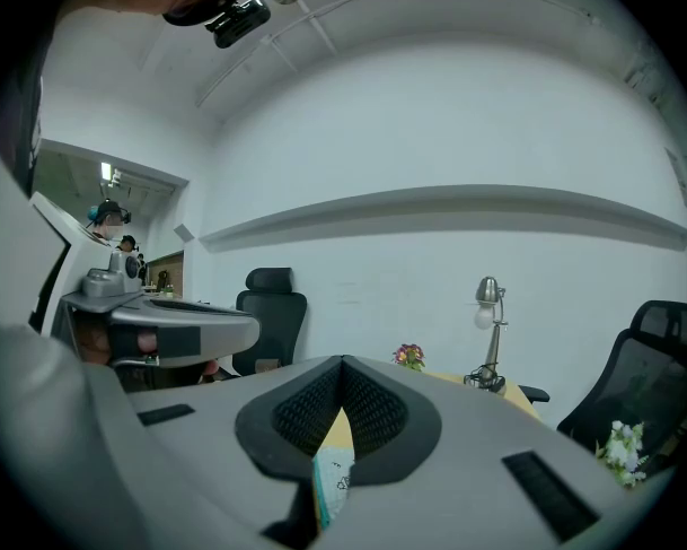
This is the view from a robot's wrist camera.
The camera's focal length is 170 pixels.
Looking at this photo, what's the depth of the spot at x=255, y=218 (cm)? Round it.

~106 cm

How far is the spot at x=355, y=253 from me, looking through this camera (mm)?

~918 mm

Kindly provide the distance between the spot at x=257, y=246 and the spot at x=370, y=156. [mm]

~1018 mm

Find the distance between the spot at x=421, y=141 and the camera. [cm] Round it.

~64 cm

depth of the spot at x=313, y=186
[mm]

~868 mm

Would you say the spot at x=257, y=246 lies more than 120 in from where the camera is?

no

